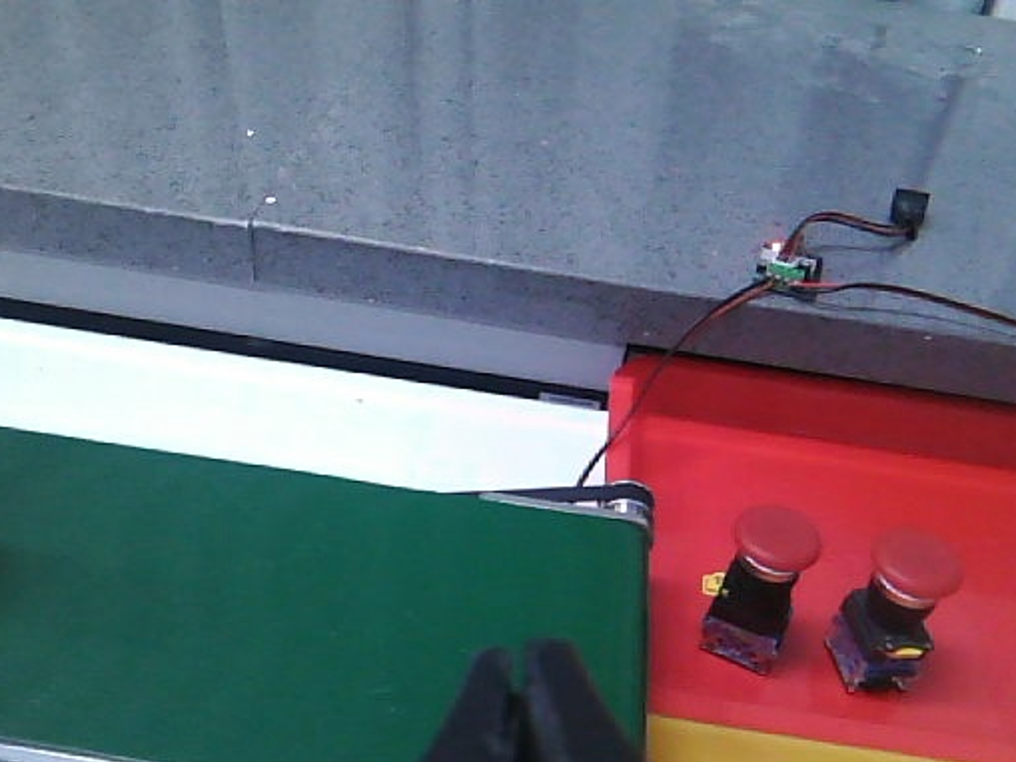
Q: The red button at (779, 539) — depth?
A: 42.5 centimetres
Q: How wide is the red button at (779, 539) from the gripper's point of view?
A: 3.6 centimetres
